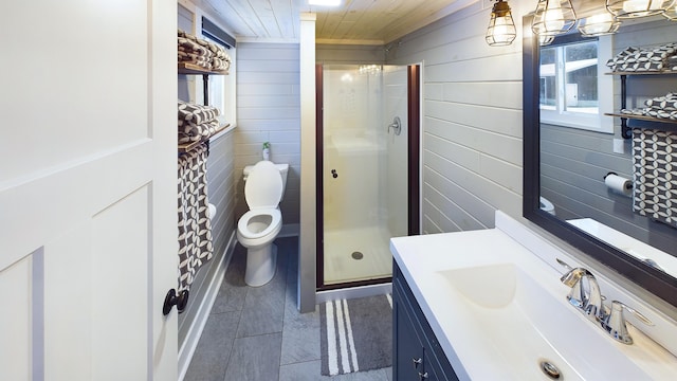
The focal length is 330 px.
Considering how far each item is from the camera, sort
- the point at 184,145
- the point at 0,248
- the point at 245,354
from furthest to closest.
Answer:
the point at 245,354, the point at 184,145, the point at 0,248

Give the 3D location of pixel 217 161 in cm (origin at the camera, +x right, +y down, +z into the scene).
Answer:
(-97, -23, 263)

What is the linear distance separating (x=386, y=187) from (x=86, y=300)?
8.76 feet

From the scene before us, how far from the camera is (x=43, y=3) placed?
0.44 metres

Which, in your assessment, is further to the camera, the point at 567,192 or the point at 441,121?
the point at 441,121

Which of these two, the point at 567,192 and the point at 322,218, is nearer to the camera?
the point at 567,192

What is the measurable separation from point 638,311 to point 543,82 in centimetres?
80

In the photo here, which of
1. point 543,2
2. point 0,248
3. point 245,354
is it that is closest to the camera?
point 0,248

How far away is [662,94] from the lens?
2.70ft

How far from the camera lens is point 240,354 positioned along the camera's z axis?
77.3 inches

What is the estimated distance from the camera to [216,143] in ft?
8.41

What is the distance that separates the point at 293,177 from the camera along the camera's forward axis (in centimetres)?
358

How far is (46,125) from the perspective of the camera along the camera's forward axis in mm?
442

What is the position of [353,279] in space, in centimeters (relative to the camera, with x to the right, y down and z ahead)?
(12, 71, 260)

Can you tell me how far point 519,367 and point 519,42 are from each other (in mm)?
1206

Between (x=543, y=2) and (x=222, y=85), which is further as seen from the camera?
(x=222, y=85)

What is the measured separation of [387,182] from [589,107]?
2028 mm

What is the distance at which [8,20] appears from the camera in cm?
39

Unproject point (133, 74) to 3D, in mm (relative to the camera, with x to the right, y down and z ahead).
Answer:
(-429, -243, 688)

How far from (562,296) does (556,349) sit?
159mm

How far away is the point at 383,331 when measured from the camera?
215 centimetres

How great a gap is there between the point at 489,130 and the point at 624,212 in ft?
2.45

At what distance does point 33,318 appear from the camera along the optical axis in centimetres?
42
